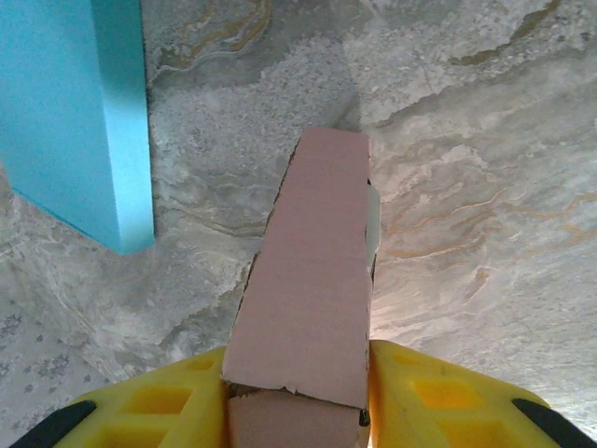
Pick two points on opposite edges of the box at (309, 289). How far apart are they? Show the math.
Actual span ≈ 3.0 cm
Opposite edges: (246, 286), (370, 292)
Apparent span = √((370 − 246)² + (292 − 286)²) = 124 px
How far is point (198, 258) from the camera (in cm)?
30.1
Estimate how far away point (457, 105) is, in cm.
15.1
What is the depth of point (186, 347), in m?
0.41
